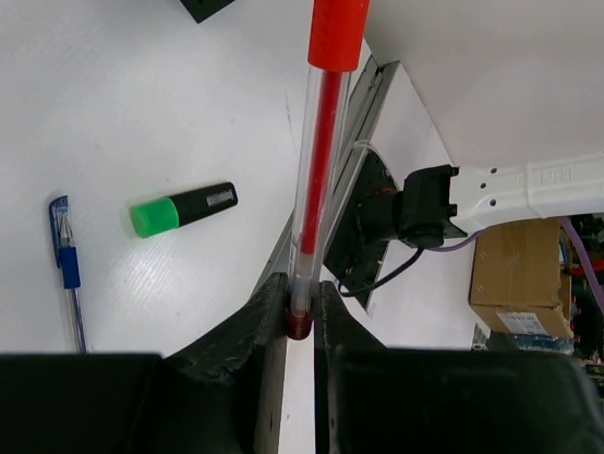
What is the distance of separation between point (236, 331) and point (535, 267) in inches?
33.21

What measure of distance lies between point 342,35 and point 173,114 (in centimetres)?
33.4

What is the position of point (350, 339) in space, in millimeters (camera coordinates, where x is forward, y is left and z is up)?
(87, -10, -23)

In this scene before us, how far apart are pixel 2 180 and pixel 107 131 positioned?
0.270 feet

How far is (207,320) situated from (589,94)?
0.634 metres

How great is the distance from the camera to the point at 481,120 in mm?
737

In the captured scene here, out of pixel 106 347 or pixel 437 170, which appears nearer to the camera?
pixel 106 347

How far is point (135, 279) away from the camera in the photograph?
0.345m

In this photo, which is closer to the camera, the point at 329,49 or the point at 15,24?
the point at 329,49

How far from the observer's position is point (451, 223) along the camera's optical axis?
0.454 meters

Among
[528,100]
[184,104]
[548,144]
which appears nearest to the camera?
[184,104]

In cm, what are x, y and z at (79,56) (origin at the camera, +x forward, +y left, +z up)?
(32.6, 16.6, 12.7)

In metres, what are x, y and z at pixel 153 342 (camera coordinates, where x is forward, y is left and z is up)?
(0.352, 0.122, -0.094)

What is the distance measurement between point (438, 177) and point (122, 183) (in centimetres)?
32.4

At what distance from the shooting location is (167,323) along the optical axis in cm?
36.2

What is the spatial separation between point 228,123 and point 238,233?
0.109m

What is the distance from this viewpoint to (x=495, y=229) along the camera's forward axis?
89.5 centimetres

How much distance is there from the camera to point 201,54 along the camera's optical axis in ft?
1.351

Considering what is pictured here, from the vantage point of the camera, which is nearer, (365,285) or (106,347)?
(106,347)

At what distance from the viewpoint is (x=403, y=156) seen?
0.687 metres

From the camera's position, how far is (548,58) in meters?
0.606

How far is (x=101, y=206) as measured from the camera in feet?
1.081

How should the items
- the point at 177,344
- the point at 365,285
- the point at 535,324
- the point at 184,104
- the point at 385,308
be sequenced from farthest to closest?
the point at 535,324 → the point at 385,308 → the point at 365,285 → the point at 184,104 → the point at 177,344
